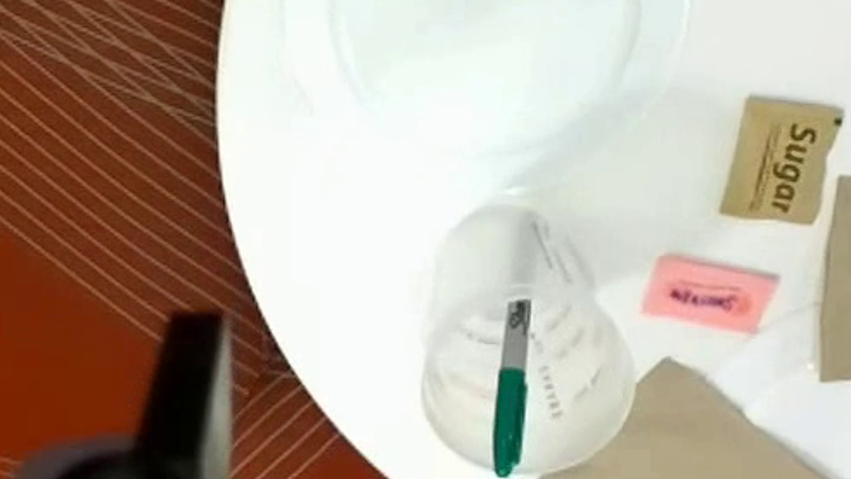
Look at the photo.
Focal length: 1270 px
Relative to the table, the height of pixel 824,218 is 0.0 centimeters.
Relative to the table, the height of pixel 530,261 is 2.0 centimeters.
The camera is 56.7 centimeters above the table.
